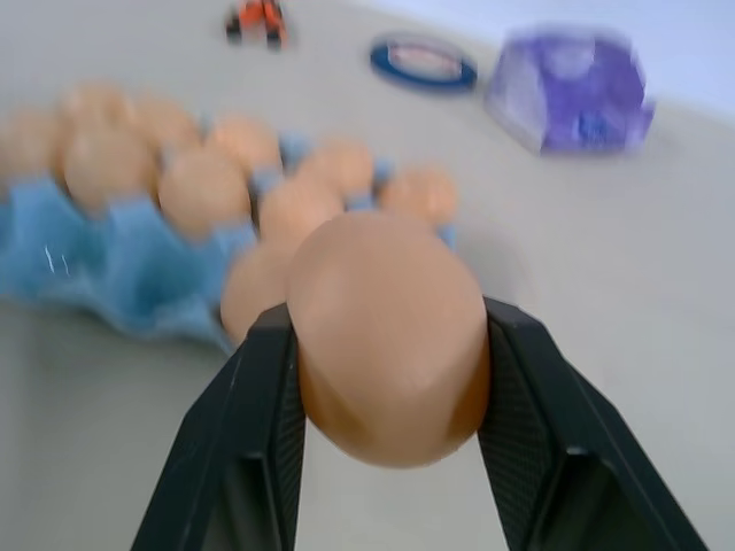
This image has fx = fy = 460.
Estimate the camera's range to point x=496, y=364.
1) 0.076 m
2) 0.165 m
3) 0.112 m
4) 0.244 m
1
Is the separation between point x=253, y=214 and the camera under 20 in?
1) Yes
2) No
1
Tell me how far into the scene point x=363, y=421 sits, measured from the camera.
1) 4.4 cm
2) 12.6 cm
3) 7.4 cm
3
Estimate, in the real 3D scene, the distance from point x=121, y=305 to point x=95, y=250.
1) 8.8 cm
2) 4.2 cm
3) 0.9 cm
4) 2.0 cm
2
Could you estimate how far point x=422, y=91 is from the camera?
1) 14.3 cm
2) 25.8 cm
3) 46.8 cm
3
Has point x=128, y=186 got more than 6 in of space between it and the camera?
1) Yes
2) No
1
